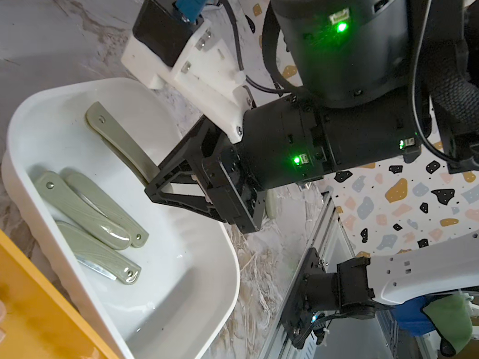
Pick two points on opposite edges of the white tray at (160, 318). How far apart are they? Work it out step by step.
Actual size: about 24.5 cm
Edges: (50, 89), (204, 350)
Size in the image = sqrt((204 - 50)^2 + (350 - 89)^2) = 303 px
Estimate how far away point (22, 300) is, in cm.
21.4
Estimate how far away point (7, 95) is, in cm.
26.2
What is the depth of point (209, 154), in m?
0.212
